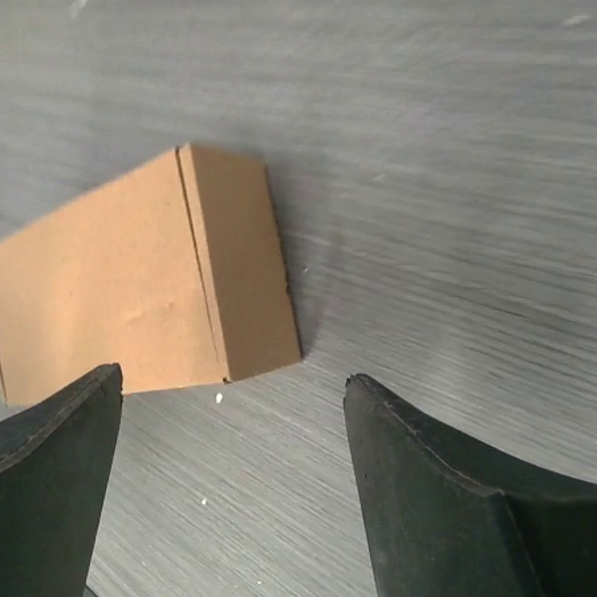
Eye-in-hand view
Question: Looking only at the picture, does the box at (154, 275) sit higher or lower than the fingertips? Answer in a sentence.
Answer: In the picture, the box at (154, 275) appears higher than the fingertips.

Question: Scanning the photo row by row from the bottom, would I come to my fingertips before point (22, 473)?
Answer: No.

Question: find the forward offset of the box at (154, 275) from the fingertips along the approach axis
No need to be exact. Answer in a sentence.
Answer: That'd be 7 cm.

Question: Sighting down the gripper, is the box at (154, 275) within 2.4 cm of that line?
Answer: no

